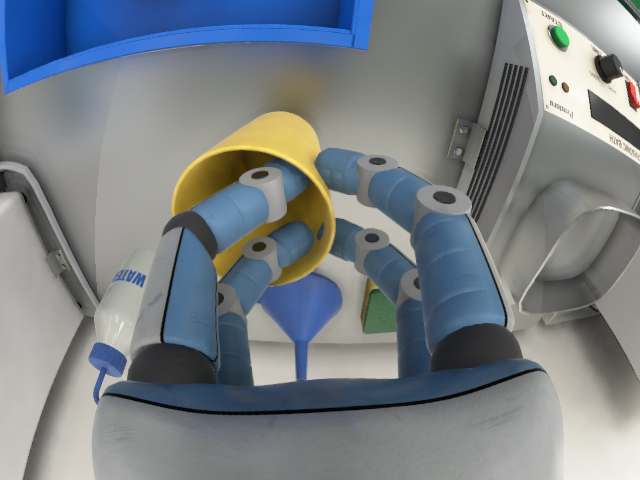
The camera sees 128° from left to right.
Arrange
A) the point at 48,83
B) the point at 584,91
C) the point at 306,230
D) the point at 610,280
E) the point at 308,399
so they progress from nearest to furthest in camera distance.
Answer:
the point at 308,399 → the point at 306,230 → the point at 584,91 → the point at 48,83 → the point at 610,280

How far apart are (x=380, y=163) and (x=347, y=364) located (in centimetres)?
44.2

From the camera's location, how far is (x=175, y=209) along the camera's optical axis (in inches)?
4.54

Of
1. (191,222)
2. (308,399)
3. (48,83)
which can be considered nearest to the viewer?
(308,399)

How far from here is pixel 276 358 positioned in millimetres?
465

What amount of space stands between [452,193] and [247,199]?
66 mm

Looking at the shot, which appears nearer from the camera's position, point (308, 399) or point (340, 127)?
point (308, 399)

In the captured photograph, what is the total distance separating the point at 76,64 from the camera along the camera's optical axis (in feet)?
0.391

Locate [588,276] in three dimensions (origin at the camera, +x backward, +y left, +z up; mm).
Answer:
(-265, -364, -49)

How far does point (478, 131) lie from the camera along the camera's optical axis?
0.782ft

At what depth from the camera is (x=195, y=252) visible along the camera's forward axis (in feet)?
0.225

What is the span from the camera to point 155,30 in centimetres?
17.8

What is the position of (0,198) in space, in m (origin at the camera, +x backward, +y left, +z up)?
(-0.222, 0.461, 0.060)

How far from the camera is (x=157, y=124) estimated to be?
0.238 meters

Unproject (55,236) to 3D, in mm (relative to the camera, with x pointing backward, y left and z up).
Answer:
(-311, 411, 5)

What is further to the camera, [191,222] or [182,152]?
[182,152]

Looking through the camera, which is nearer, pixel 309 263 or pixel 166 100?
pixel 309 263

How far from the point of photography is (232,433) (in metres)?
0.028

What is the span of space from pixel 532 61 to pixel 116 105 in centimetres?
38.2

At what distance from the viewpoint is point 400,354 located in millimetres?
86

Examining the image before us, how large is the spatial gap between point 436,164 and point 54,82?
1.443 feet

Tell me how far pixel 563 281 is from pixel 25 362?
769mm
